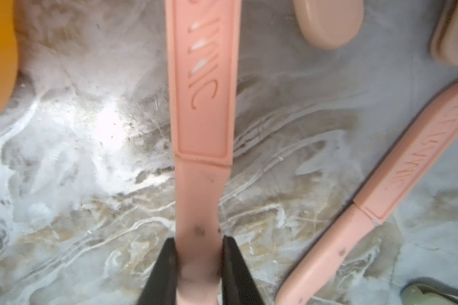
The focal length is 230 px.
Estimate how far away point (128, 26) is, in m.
0.095
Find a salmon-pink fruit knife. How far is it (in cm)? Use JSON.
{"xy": [443, 118], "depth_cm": 10.8}
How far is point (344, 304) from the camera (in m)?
0.161
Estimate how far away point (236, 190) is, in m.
0.125
